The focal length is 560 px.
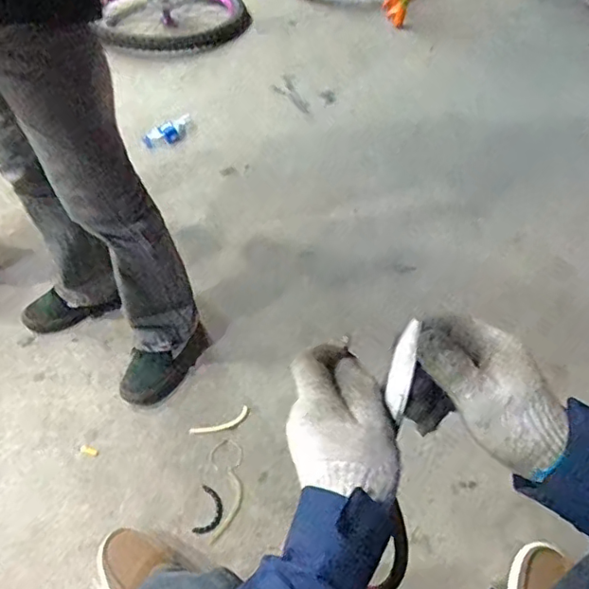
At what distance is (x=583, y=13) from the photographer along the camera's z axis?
6.769 feet

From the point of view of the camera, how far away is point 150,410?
1.123 meters

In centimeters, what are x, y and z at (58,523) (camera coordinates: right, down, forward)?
(-41.3, 40.0, 98.7)

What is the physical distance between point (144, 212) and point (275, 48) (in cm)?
132.6

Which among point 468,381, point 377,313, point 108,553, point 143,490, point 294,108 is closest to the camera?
point 468,381

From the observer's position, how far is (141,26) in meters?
2.220

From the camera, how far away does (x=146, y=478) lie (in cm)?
102.6

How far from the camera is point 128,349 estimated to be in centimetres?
121.6

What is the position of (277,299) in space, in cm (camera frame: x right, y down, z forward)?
(-3.7, 1.2, 125.7)

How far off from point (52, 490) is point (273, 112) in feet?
4.565

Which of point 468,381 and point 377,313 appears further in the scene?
point 377,313

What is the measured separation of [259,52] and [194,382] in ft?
4.479

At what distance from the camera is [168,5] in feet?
7.267

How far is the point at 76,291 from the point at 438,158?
3.315 ft

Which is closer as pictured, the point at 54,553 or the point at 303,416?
the point at 303,416

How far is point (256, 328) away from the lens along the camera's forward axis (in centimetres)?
124.0

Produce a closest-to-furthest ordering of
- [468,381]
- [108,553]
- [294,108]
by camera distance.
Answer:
[468,381] < [108,553] < [294,108]

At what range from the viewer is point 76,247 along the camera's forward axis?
43.25 inches

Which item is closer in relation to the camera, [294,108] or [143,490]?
[143,490]

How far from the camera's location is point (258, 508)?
0.984m

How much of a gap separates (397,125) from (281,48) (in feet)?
2.294

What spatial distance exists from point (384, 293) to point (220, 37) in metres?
1.425

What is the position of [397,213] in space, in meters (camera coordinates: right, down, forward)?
(0.271, -0.213, 1.485)
